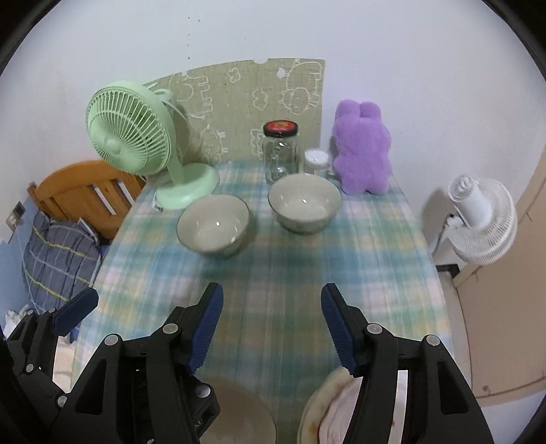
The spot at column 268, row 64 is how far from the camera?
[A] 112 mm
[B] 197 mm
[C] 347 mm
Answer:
[C]
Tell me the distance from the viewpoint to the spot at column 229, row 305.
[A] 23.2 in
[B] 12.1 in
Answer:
[B]
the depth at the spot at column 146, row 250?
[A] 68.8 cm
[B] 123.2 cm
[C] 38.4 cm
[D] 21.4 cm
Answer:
[C]
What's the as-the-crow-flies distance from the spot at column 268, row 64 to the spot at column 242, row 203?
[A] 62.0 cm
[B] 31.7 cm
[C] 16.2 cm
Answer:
[B]
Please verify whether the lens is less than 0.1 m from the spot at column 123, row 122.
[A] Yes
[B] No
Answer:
[B]
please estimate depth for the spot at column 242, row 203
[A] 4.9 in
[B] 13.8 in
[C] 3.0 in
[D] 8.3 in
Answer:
[B]
